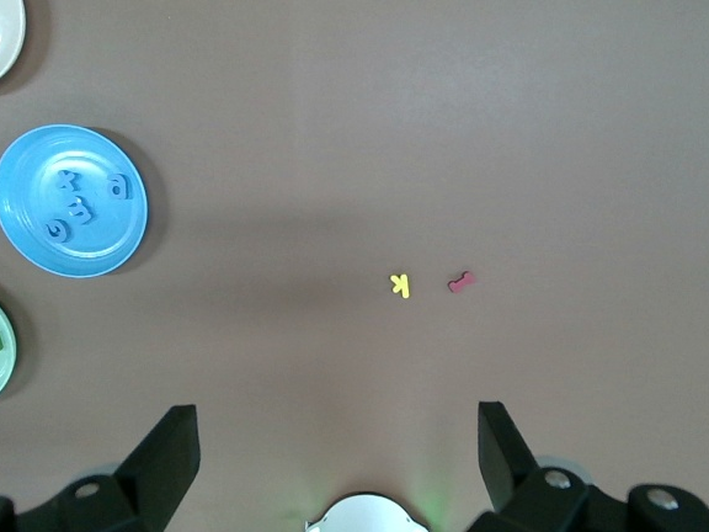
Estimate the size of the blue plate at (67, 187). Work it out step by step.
Physical size ≈ 19.8 cm
Edge pixels: (12, 143), (127, 258)
Size in the image = √((127 - 12)² + (258 - 143)²) = 163 px
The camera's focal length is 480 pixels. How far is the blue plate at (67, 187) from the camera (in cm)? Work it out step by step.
Distance from the camera = focal length · physical size / size in the image = 480 · 19.8 / 163 = 58.3 cm
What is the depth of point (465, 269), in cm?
64.1
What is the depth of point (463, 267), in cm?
64.1
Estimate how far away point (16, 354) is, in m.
0.68
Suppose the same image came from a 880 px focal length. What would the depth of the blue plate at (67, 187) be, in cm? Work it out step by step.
Distance from the camera = focal length · physical size / size in the image = 880 · 19.8 / 163 = 106.9 cm
